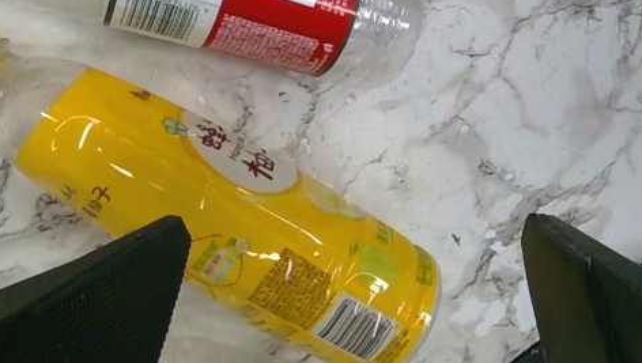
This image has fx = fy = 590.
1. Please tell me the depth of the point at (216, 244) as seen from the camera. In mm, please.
Roughly 227 millimeters
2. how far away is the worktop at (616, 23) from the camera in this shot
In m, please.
Roughly 0.389 meters
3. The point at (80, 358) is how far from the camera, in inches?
Roughly 4.1 inches
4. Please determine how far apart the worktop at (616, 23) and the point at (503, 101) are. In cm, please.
Roughly 11.9 centimeters
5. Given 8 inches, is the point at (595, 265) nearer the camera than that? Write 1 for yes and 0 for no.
1
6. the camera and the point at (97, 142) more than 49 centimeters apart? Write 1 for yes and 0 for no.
0
